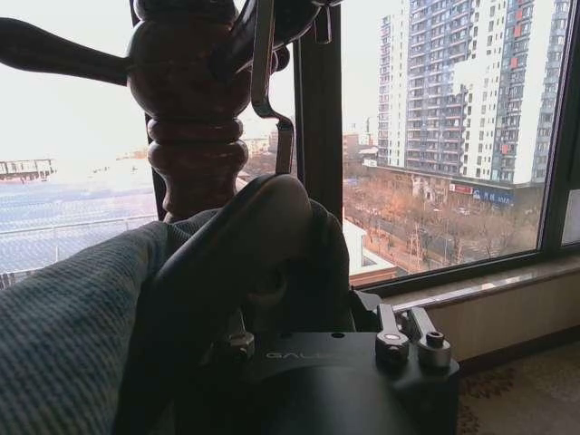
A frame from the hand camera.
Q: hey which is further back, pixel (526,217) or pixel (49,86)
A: pixel (526,217)
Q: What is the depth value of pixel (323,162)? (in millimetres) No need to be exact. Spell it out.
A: one thousand two hundred sixty-two millimetres
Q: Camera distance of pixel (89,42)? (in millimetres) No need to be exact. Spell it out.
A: nine hundred ninety-three millimetres
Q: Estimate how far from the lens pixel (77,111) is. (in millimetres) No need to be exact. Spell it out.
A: one thousand twenty-eight millimetres
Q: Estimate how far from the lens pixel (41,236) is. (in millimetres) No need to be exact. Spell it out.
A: one thousand eighty-three millimetres
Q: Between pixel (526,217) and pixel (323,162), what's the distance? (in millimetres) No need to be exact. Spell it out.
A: one thousand eighty-nine millimetres
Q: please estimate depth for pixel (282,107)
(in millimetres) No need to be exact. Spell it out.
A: one thousand one hundred ninety-three millimetres
